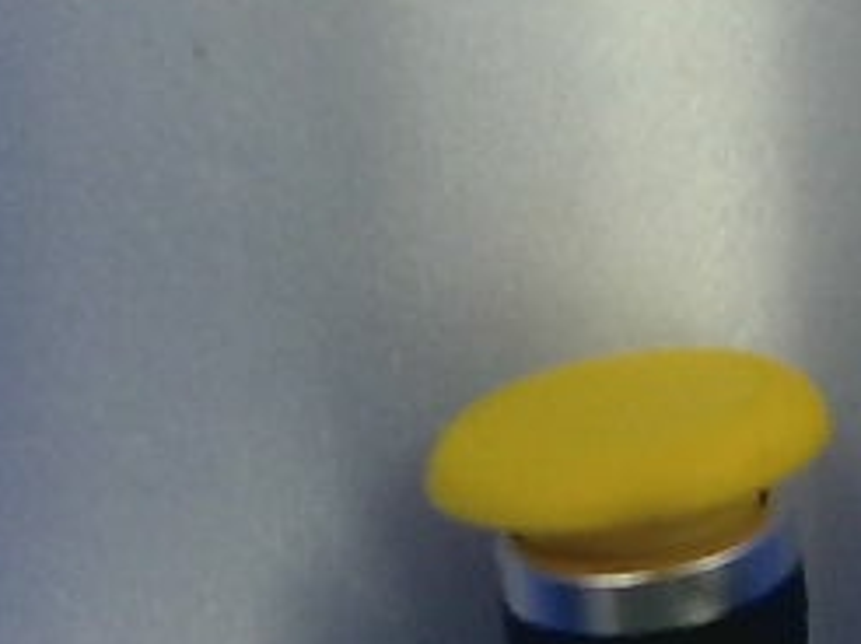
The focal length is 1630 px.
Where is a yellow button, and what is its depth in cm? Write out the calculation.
Location: (603, 456)
Edges: (432, 494), (827, 415)
Size in the image = sqrt((827 - 432)**2 + (494 - 415)**2) = 403 px
Physical size ~ 4.2 cm
Depth = focal length * physical size / size in the image = 1630 * 4.2 / 403 = 17.0 cm
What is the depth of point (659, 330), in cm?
17.9
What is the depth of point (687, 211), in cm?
17.8
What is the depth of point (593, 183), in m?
0.177
